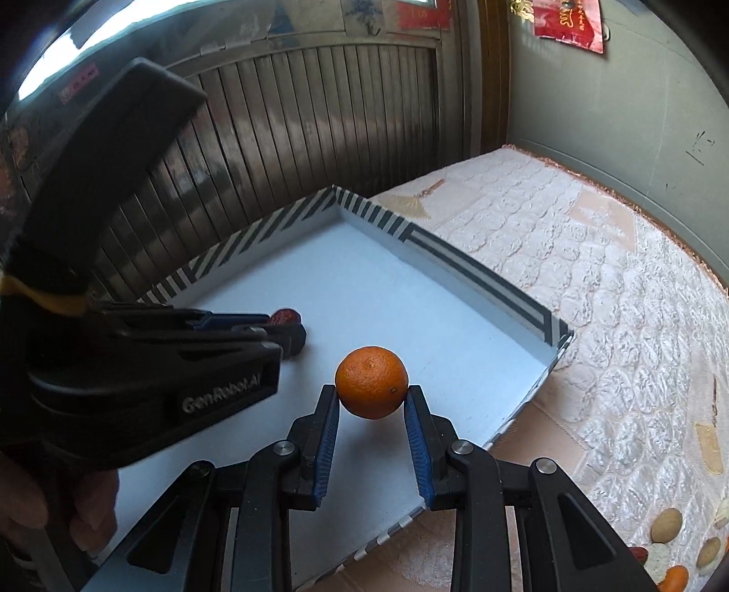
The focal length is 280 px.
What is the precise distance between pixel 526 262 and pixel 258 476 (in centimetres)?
23.1

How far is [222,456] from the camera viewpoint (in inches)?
5.15

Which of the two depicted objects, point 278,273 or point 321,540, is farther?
point 278,273

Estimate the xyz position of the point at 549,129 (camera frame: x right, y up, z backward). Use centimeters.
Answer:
(41.8, 44.2, -42.0)

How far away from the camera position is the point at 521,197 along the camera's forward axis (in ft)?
0.888

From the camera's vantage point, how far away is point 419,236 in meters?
0.182

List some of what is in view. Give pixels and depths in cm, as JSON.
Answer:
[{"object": "pale quilted cover", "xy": [570, 255], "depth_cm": 20.2}, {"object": "date", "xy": [287, 317], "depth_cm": 16.6}]

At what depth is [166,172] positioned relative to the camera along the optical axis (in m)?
0.210

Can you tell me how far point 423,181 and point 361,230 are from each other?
13.9 centimetres

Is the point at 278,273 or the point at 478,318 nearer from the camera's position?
the point at 478,318

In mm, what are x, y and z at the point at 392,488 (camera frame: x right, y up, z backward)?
(12, -78, -116)

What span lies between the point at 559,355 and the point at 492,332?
5.3cm

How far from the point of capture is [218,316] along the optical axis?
13.6cm

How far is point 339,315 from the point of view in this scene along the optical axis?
183mm

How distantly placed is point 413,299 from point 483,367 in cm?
6.5

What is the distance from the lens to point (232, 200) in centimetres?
28.9

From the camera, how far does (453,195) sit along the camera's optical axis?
277mm

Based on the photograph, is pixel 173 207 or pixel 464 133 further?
pixel 464 133
